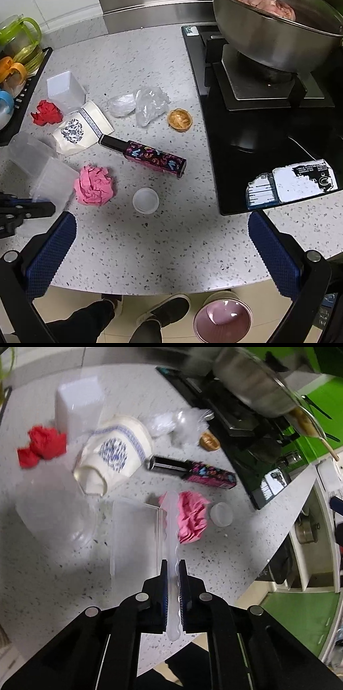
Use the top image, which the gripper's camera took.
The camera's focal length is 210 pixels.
Prompt: Estimate how far from the lens the red crumpled paper located at (46, 113) is. [centimetres] Write numbers in words.
Response: thirty-one centimetres

Prompt: Find the distance between the white tub located at (66, 88) and the camera. [centimetres] Write numbers in words.
Response: twenty-eight centimetres

Prompt: narrower than 6 centimetres, the small white cup located at (146, 200)?
Response: yes

